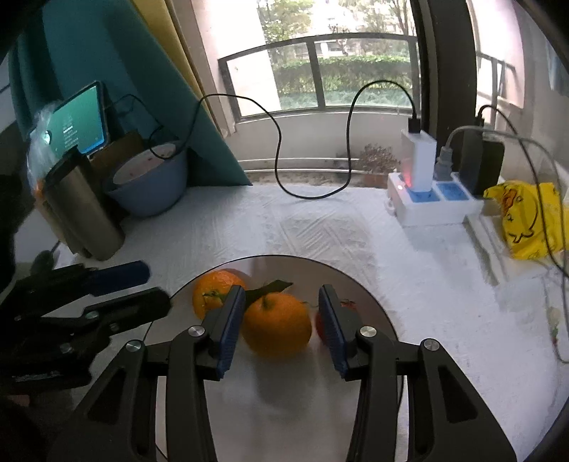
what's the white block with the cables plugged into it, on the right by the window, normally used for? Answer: It is used to supply power to plugged-in devices.
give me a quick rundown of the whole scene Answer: A black gripper is reaching over a round plate holding orange and red fruit-like items on a pale surface. Behind it are a window, a blue bowl, a dark tumbler and a lit screen on the left, with a white power strip, cables and a yellow bag on the right.
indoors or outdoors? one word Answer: Indoors
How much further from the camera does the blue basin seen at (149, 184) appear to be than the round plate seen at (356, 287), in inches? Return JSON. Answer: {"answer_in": 5.0}
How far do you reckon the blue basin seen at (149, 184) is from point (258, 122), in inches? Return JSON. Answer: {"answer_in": 64.1}
